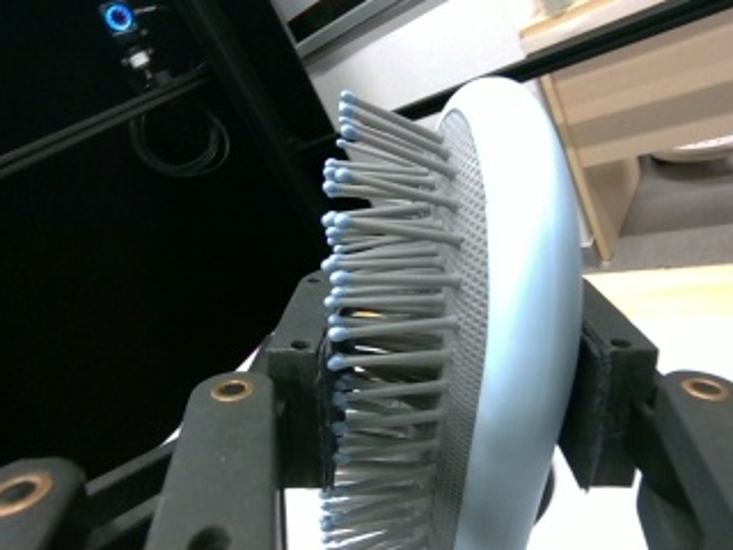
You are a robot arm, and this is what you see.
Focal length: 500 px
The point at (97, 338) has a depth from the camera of 1.344 meters.
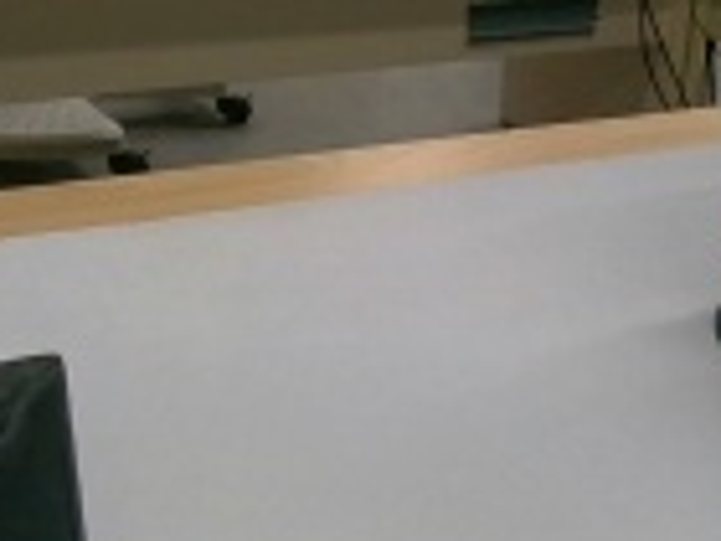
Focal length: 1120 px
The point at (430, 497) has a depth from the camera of 0.280 meters.
